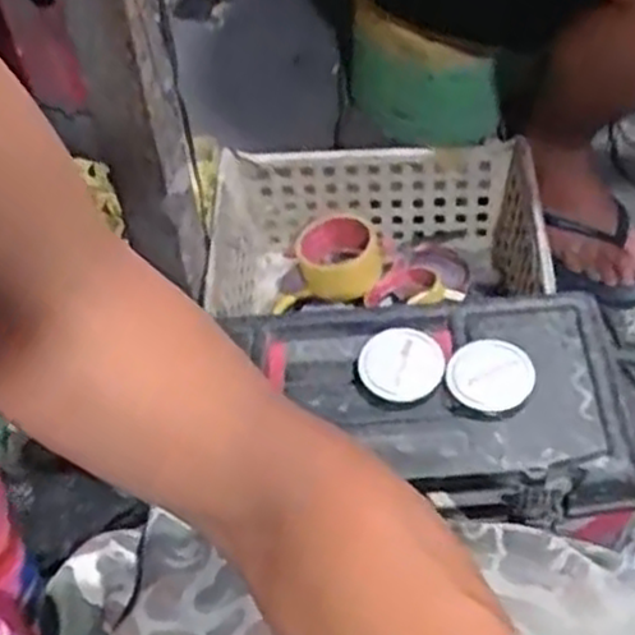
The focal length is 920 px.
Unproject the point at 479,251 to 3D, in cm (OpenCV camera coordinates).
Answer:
(19.5, -8.0, 110.0)

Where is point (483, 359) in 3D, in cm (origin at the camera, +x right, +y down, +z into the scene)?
(13.2, 3.3, 72.6)

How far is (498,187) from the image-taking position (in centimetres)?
103.2

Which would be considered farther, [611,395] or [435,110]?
[435,110]

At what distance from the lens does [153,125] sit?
755mm

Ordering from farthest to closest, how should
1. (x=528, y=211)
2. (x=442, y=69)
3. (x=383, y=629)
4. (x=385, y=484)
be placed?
(x=442, y=69) → (x=528, y=211) → (x=385, y=484) → (x=383, y=629)

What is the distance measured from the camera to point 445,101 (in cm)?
118.8

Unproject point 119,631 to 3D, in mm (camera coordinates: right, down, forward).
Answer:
(-88, 140, 412)

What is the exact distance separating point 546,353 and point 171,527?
1.247 ft

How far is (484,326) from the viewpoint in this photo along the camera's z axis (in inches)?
29.92

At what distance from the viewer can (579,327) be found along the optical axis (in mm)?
755

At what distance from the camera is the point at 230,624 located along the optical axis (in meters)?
0.412

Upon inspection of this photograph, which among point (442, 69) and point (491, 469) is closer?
point (491, 469)

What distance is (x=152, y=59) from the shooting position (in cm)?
71.3

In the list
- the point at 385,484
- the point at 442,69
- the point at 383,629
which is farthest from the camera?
the point at 442,69

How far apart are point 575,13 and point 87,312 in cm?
69.3

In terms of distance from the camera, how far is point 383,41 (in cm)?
117.4

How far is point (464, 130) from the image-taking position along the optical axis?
3.947ft

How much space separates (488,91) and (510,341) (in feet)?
1.737

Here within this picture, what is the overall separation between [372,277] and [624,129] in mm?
451

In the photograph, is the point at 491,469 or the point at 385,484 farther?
the point at 491,469

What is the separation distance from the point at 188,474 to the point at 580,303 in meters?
0.513
